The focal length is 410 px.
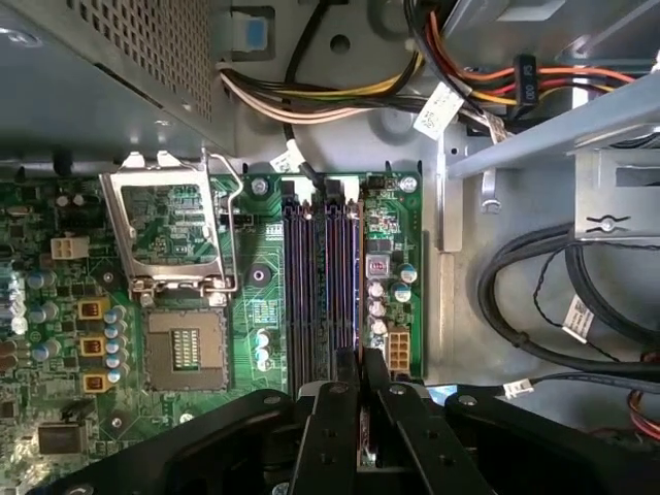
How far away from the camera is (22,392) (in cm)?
20.4

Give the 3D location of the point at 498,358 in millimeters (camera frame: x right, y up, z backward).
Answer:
(90, -57, -218)

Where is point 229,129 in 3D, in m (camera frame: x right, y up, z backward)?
(-0.048, 0.058, -0.192)

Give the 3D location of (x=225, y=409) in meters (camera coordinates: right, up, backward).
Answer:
(-0.027, -0.040, -0.104)

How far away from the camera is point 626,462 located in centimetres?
8.0

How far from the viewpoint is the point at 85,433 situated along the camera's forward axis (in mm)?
206

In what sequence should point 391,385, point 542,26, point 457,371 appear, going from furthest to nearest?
point 457,371
point 542,26
point 391,385

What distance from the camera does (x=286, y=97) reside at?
187 mm

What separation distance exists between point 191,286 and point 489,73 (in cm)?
16.4

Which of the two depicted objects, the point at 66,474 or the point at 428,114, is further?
the point at 66,474

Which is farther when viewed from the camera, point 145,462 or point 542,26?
point 542,26

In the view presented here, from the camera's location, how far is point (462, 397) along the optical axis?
11.0 cm

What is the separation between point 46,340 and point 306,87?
17.8cm

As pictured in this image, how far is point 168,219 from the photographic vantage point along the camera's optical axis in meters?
0.20

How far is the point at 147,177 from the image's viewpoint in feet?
0.57

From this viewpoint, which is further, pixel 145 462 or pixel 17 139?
pixel 17 139

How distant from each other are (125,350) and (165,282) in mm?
43

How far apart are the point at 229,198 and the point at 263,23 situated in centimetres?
9.3

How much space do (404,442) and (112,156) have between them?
6.95 inches

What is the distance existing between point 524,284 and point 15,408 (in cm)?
27.0

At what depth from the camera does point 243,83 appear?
0.593 ft

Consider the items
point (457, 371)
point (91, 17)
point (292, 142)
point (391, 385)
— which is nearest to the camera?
point (91, 17)

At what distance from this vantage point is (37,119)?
0.399 feet
